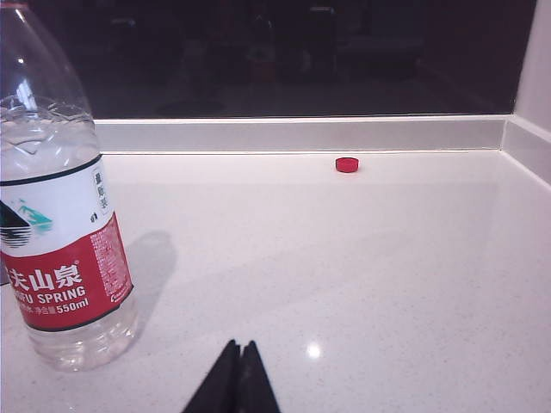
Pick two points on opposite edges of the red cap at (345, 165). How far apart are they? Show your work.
Physical size ≈ 3.1 cm
Edges: (336, 165), (357, 165)
Apparent size = 357 − 336 = 21 px
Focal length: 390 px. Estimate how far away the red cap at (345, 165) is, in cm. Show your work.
Depth = focal length × physical size / apparent size = 390 × 3.1 / 21 = 57.6 cm
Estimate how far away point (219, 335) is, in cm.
26.9
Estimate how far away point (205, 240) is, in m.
0.390
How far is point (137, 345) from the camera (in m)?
0.264
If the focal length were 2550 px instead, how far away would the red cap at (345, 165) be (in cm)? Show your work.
Depth = focal length × physical size / apparent size = 2550 × 3.1 / 21 = 376.4 cm
